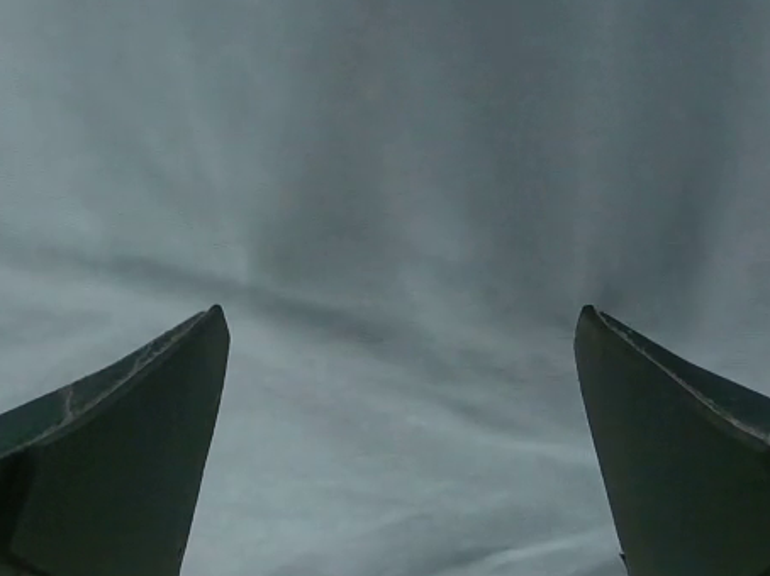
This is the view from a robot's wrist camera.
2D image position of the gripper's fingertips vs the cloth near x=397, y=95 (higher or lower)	Lower.
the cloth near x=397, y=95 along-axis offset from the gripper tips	3.4 centimetres.
